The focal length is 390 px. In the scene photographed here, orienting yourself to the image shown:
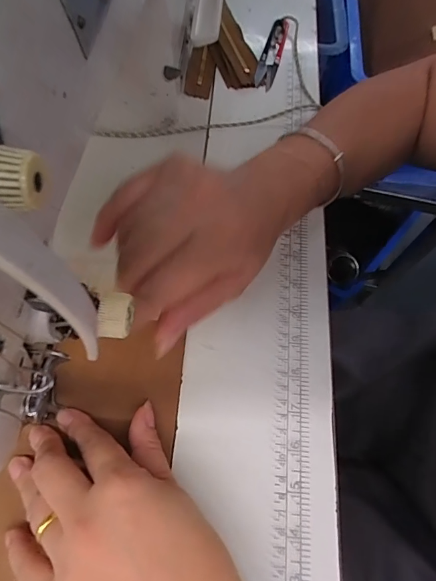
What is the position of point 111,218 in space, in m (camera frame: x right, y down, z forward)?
(-0.060, -0.041, 0.219)

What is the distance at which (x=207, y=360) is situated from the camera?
0.290m

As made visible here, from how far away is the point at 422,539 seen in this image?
0.331 metres

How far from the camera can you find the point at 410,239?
0.805m

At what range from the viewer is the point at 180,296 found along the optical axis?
0.674ft

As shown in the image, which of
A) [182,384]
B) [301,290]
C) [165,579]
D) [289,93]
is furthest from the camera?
[289,93]

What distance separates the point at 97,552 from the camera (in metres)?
0.185

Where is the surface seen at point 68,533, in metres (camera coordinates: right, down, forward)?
(-0.073, 0.119, 0.191)

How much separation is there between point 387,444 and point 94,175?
1.352 feet

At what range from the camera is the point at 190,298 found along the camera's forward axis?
0.208m

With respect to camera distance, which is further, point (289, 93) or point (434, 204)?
point (434, 204)

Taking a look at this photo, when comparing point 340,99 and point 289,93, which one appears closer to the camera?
point 340,99

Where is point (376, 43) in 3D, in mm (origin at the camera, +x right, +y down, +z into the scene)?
(262, -408, 646)

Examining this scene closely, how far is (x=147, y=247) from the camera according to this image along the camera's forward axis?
202mm

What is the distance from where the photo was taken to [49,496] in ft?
0.681

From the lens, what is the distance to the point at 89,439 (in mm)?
235

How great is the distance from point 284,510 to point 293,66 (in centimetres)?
42.4

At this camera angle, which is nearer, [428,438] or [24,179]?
[24,179]

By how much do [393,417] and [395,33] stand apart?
1.950ft

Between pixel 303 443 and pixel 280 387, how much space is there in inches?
1.60

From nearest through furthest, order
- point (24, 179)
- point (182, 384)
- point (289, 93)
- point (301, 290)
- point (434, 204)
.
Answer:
point (24, 179)
point (182, 384)
point (301, 290)
point (289, 93)
point (434, 204)

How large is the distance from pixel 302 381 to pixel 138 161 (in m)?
0.243

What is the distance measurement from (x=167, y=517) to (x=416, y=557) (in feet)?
0.798
